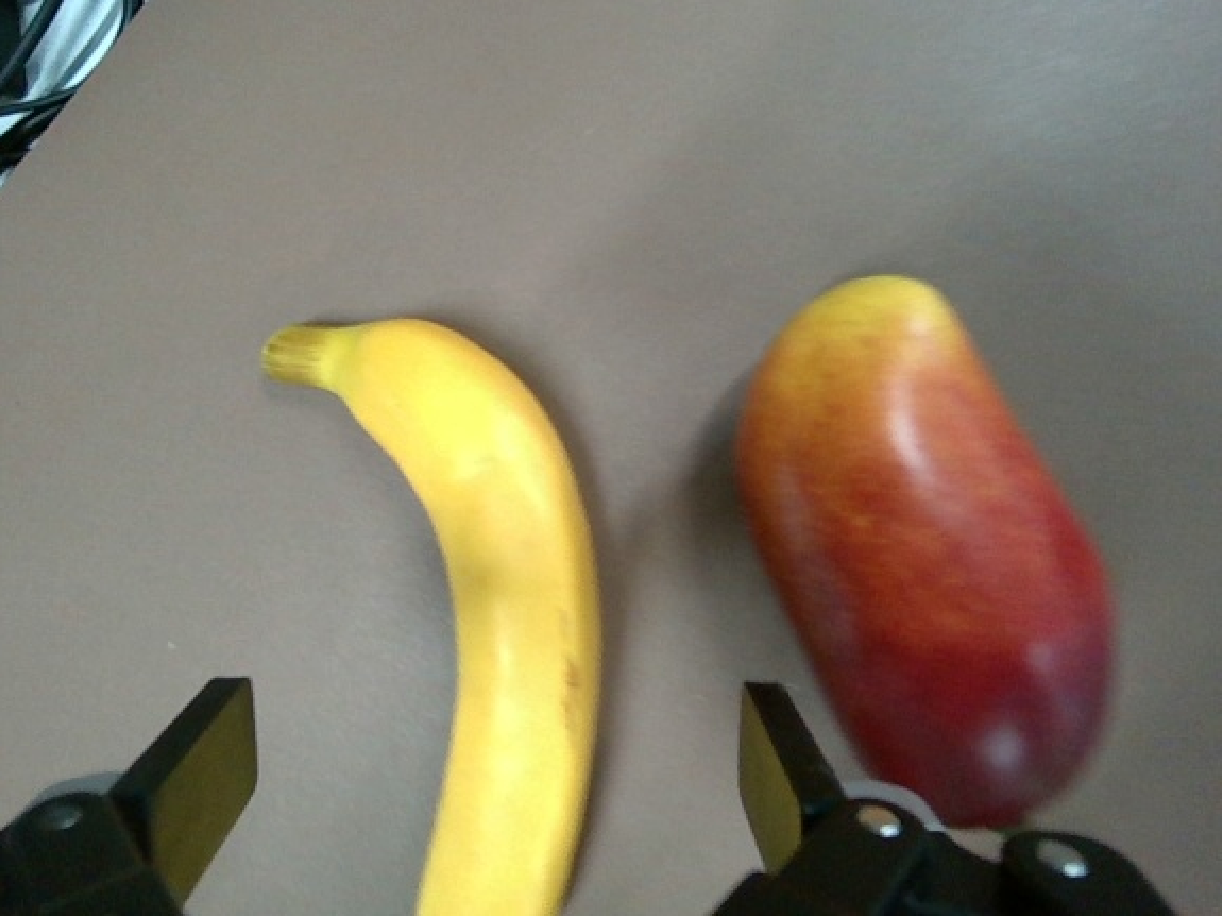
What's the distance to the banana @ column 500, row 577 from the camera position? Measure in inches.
7.8 in

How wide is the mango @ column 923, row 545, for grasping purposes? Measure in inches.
2.4 in

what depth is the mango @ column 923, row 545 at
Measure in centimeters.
16.0 cm

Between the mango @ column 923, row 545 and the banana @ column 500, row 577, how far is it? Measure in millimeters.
94 mm

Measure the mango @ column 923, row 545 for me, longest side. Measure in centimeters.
11.0 cm

